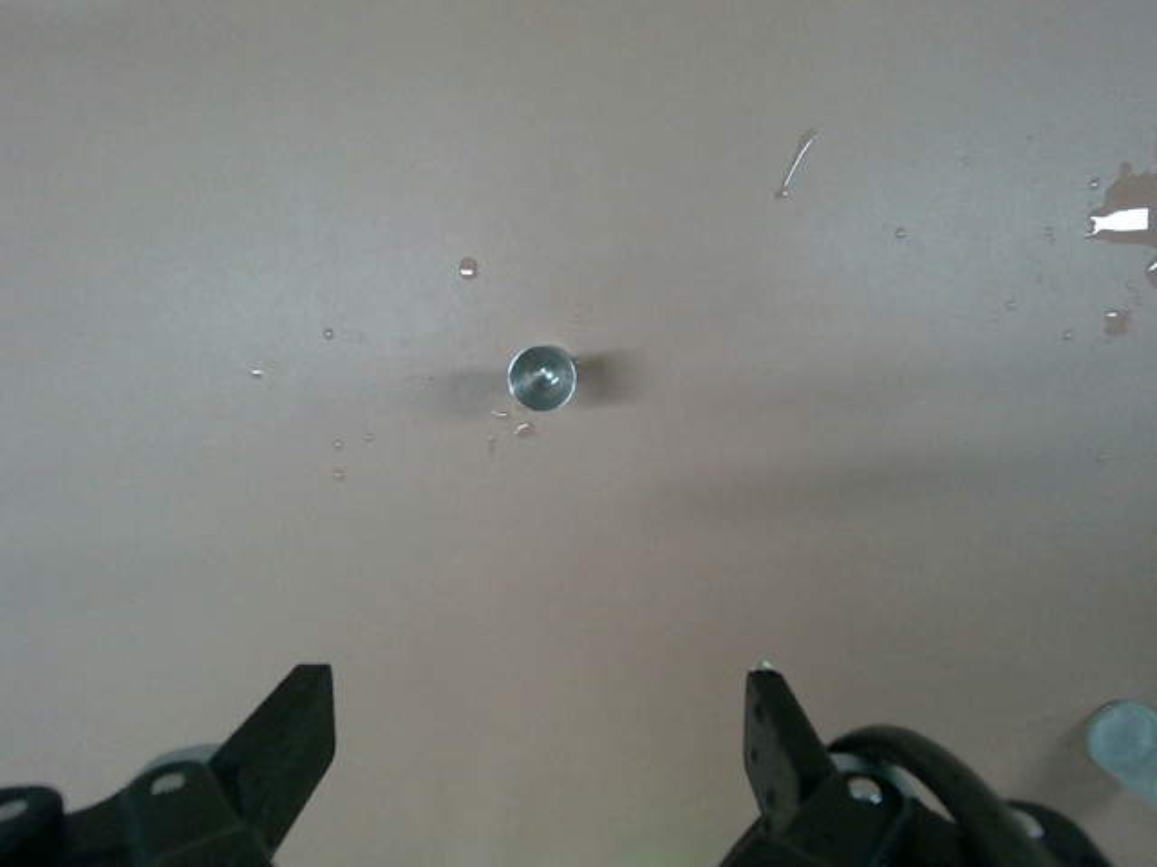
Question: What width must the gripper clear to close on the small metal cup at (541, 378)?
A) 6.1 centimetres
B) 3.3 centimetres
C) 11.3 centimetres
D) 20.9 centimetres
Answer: A)

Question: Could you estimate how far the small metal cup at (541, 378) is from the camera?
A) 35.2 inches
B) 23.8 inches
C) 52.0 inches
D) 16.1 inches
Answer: B)

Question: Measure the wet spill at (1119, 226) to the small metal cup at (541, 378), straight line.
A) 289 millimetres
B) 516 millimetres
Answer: B)

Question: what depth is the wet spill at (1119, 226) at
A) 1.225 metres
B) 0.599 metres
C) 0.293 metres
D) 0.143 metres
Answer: B)

